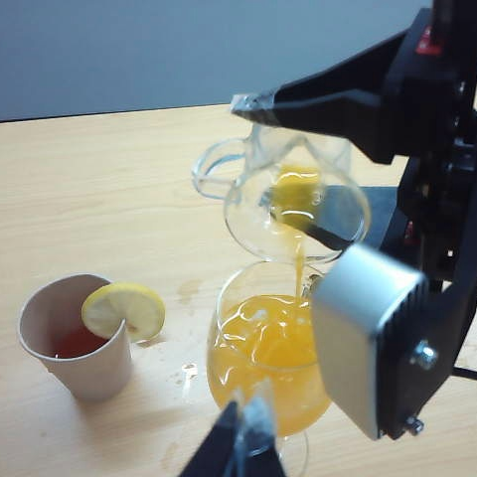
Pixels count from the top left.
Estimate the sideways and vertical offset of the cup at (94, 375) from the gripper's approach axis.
In gripper coordinates, pointing the fingers straight at the cup at (94, 375) calls for a shift of 13.5 centimeters to the left and 17.3 centimeters down.
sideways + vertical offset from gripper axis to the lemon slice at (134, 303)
It's 10.3 centimeters to the left and 12.1 centimeters down.
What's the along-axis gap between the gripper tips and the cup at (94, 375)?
18.1 centimeters in the pointing direction.
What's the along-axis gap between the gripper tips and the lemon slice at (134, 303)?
That'd be 20.0 centimeters.
